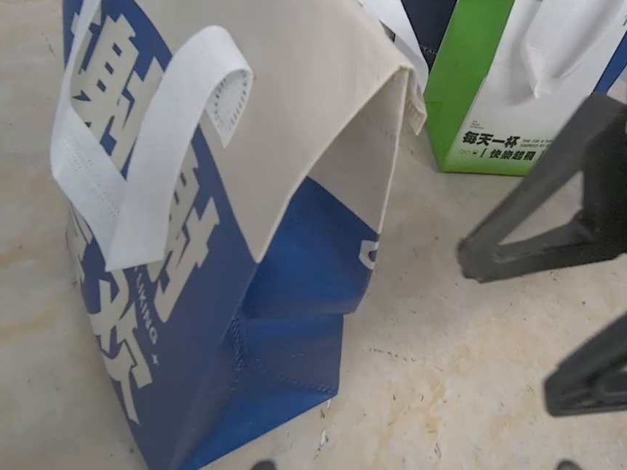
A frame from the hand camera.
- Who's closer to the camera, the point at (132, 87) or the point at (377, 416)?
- The point at (132, 87)
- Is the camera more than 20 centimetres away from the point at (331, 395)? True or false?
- True
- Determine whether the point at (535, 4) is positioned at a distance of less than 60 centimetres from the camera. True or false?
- True
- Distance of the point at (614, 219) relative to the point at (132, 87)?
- Approx. 18.8 centimetres
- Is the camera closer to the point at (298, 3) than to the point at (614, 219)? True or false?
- True
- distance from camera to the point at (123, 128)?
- Approx. 19.4 centimetres
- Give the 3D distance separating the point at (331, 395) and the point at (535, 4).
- Approx. 31.1 centimetres
